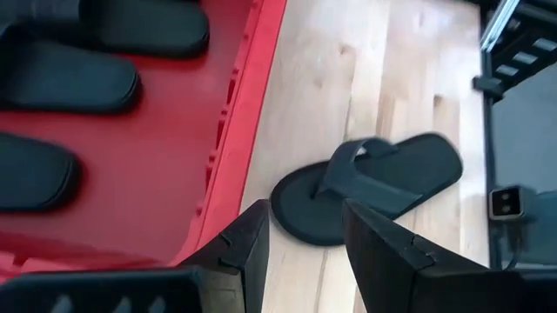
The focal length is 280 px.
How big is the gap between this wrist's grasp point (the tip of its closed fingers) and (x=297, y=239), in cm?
25.1

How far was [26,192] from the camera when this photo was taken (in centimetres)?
28.0

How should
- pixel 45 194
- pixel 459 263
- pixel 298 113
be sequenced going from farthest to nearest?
pixel 298 113 > pixel 45 194 > pixel 459 263

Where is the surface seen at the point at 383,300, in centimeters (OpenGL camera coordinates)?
(2.7, -3.7, -7.3)

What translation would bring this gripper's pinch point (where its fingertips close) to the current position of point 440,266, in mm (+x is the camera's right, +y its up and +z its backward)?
(23, -3, 52)

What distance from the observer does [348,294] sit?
1.096 feet

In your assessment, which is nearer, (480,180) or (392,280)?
(392,280)

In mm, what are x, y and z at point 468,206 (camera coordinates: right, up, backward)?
(274, -68, -407)

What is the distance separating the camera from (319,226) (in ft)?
1.128

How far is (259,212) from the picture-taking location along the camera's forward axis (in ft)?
0.296

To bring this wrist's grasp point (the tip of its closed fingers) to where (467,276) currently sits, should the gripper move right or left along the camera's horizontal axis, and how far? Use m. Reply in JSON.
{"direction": "right", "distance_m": 0.020}

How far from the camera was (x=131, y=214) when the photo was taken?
32.0 cm

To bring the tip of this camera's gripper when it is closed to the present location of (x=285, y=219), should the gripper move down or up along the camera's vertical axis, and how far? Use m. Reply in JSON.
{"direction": "down", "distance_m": 0.053}

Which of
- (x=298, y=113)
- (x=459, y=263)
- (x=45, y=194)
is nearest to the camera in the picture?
(x=459, y=263)

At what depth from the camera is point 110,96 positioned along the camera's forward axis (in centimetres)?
33.3

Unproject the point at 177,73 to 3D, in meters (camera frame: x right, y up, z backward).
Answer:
(-0.143, 0.119, -0.388)

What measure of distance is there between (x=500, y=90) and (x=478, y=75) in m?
0.046

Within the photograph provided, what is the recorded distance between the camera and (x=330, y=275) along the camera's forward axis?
1.113 feet

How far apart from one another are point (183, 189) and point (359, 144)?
0.220 m

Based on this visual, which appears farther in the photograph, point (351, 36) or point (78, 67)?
point (351, 36)

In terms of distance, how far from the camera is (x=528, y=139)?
1572 mm

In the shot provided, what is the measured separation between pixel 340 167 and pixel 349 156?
0.017 metres

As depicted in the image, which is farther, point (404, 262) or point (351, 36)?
point (351, 36)

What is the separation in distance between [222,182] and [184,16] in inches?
13.13

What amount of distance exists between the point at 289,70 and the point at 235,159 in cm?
30.9

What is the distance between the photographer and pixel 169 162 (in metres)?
0.348

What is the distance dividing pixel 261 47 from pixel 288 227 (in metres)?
0.215
